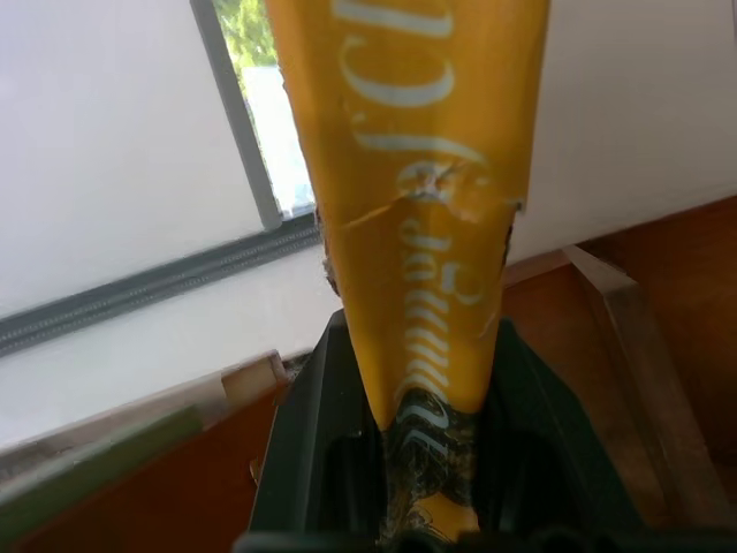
Work out how far the point seen at [413, 172] is from the camera's viewpoint. In centimetres, please.
Around 5.7 centimetres.

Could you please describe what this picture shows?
A dark gripper is holding a worn orange-yellow item with pale cursive lettering, in front of white walls, a grey-framed opening and reddish-brown panels with wooden strips.

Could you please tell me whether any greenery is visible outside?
Yes, some green foliage can be seen through the opening near the top.

Identify the one closer to the camera: the spot at pixel [587, 426] or the spot at pixel [632, 296].
The spot at pixel [587, 426], by the look of it.

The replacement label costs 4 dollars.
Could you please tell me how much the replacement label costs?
The replacement label costs 4 dollars.

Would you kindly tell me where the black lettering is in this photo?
The lettering is actually white, not black, and it runs along the orange-yellow item in the middle.

